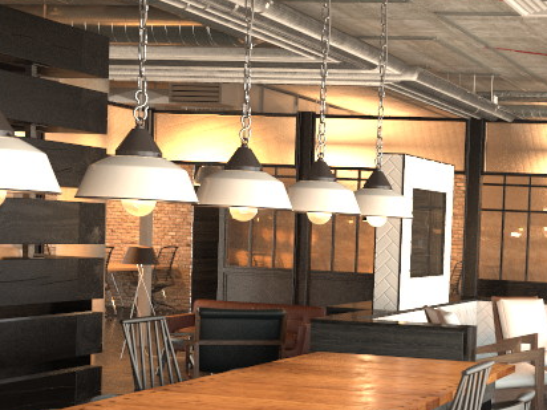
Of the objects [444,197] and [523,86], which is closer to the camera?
[444,197]

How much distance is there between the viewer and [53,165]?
26.2ft

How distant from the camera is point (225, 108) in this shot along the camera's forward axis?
516 inches

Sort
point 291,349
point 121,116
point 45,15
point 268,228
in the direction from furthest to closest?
1. point 268,228
2. point 121,116
3. point 291,349
4. point 45,15

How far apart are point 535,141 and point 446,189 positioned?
2.04 metres

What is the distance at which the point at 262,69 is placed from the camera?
9251mm

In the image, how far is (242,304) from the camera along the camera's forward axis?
12380 mm

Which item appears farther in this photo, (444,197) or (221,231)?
(221,231)

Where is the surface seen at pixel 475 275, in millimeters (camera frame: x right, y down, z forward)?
(2143, 742, 11895)

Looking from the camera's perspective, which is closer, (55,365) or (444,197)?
(55,365)

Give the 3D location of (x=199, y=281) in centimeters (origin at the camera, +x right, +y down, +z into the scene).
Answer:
(-112, 128, 1917)

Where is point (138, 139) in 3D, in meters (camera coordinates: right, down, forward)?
(-0.39, -0.19, 3.68)

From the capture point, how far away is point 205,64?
9283 millimetres

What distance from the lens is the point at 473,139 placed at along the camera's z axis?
473 inches

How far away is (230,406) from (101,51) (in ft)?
14.7

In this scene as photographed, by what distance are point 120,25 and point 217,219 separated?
11072mm

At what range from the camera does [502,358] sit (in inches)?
323

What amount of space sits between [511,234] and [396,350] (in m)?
5.36

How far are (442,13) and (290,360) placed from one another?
338cm

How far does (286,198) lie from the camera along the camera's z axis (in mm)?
4262

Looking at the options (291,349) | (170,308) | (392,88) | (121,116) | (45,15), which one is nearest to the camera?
(45,15)

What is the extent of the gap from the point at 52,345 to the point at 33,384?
30 cm

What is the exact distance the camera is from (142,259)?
41.2ft
